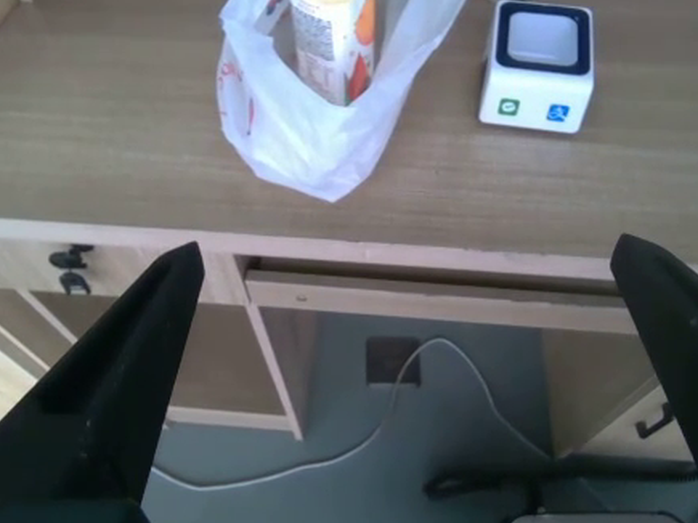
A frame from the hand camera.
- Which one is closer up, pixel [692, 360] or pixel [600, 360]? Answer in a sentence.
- Pixel [692, 360] is nearer.
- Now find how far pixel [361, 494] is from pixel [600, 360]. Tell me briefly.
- approx 491 mm
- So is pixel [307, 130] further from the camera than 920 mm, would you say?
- No.
